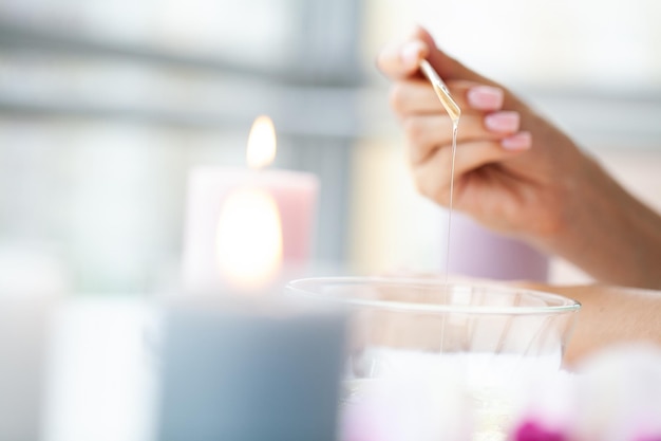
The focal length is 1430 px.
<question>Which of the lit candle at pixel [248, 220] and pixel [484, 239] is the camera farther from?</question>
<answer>Farther: pixel [484, 239]</answer>
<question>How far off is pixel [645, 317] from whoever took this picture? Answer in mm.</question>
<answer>It's 573 mm away.</answer>
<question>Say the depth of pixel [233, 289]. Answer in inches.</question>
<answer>I'd say 17.1 in.</answer>
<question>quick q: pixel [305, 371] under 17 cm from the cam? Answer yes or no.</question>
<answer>No</answer>
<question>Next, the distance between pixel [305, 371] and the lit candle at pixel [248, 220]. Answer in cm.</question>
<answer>The distance is about 26.3 cm.</answer>
